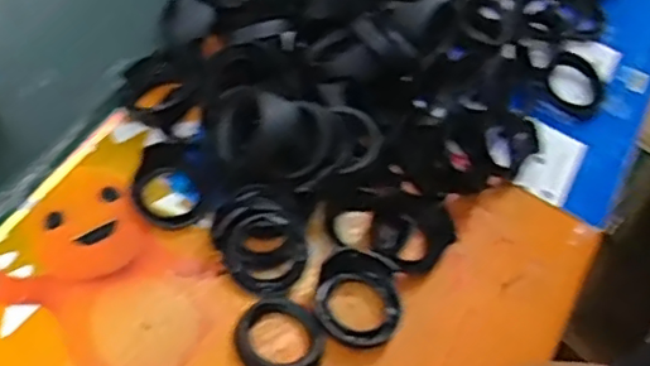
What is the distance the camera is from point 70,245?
504mm

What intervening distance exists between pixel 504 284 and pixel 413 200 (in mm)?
91

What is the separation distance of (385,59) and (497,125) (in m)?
0.13

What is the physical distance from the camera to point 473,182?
56.9 centimetres

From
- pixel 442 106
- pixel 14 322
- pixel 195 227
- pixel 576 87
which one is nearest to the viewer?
pixel 14 322

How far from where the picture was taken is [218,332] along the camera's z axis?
0.50 m

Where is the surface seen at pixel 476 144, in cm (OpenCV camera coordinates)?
(12.0, -3.2, 59.1)

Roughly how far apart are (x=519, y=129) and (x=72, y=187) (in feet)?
1.22

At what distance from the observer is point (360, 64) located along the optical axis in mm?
552

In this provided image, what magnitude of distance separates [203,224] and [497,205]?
23.9 cm

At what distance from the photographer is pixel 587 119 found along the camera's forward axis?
2.148 ft

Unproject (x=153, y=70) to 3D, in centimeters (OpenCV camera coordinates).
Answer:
(-14.2, -9.3, 57.7)

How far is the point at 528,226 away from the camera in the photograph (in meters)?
0.60

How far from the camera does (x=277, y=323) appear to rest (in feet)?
1.67

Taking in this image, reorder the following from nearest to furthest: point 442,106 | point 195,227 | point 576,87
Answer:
point 195,227, point 442,106, point 576,87

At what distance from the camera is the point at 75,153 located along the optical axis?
1.808 feet

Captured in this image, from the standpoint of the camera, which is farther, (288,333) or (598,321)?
(598,321)

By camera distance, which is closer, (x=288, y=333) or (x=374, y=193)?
(x=288, y=333)

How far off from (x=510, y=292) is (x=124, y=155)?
0.31m

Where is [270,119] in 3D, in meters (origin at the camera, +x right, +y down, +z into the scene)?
(-0.038, -0.044, 0.493)

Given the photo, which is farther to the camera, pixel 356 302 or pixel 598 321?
pixel 598 321

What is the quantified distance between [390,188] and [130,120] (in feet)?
0.70

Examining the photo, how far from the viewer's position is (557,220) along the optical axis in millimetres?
603
